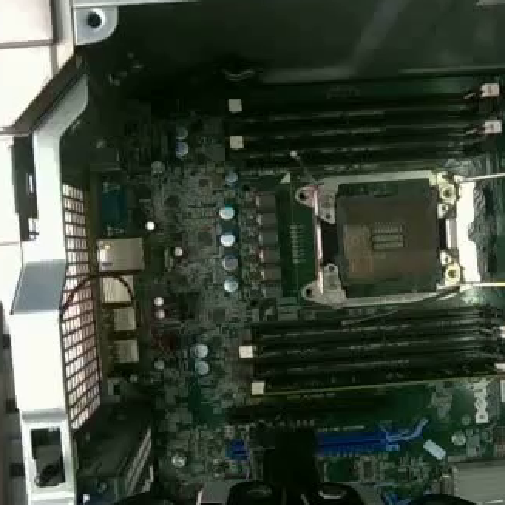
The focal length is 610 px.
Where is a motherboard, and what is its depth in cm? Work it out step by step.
Pixel: (376, 267)
Edges: (355, 83), (368, 484)
Size in pixels = √((368 − 355)² + (484 − 83)²) = 401 px
True size ≈ 23.4 cm
Depth = focal length × true size ÷ size in pixels = 610 × 23.4 ÷ 401 = 35.6 cm
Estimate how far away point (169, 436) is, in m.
0.355
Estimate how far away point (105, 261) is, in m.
0.322
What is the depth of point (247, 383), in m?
0.354
